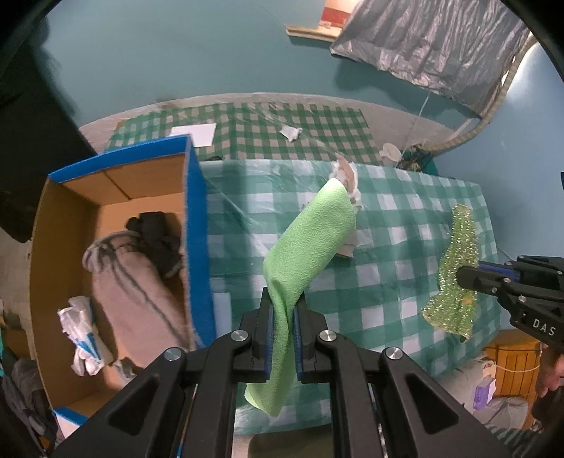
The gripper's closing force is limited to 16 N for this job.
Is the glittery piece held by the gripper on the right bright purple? No, the glittery piece on the right is gold or yellowish-green.
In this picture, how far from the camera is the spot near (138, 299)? 17.8 cm
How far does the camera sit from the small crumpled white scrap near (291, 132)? 74.0 cm
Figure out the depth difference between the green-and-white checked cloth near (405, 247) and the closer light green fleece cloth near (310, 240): 18.6 cm
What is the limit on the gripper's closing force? 16 N
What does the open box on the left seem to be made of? It seems to be made of cardboard.
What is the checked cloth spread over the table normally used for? Covering a table
